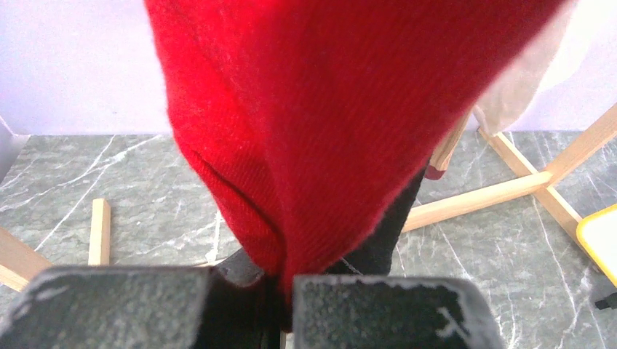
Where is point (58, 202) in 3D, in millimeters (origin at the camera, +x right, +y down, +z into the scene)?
(-316, 33, 394)

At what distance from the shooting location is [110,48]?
1.262ft

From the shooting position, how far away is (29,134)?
1.538 feet

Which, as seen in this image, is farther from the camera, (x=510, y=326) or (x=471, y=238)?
(x=471, y=238)

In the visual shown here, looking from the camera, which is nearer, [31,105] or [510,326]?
[510,326]

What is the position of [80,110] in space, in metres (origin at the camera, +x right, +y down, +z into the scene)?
(-0.327, -0.094, 0.447)

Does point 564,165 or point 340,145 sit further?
point 564,165

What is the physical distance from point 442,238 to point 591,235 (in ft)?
0.602

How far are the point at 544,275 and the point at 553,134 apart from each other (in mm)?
304

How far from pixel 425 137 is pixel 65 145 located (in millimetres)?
540

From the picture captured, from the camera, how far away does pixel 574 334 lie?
35.1 centimetres

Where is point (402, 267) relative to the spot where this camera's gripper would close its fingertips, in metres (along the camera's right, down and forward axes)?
(0.122, 0.094, 0.233)

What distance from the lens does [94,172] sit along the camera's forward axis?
1.400 ft

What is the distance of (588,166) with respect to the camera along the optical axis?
52.3 cm

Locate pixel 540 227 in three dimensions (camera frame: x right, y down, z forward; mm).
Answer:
(327, 71, 437)

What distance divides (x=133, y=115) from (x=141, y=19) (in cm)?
14.9

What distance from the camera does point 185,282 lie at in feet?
0.110

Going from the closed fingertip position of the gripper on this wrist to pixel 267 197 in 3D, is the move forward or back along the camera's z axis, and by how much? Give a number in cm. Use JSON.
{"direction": "back", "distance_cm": 6.8}

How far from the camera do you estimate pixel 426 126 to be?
60 millimetres

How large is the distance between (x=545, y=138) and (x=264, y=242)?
652 millimetres

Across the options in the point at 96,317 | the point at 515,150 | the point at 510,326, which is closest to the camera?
the point at 96,317

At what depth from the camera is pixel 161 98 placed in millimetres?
443

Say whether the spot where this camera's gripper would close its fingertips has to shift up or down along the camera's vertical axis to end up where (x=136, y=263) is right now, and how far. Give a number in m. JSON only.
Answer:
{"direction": "down", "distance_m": 0.082}

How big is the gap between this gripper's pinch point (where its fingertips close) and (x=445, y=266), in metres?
0.312

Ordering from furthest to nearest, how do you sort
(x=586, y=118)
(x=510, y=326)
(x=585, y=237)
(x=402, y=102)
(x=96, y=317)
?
(x=586, y=118) > (x=585, y=237) > (x=510, y=326) > (x=402, y=102) > (x=96, y=317)

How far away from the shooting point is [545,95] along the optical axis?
1.677 ft

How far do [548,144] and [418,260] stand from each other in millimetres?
367
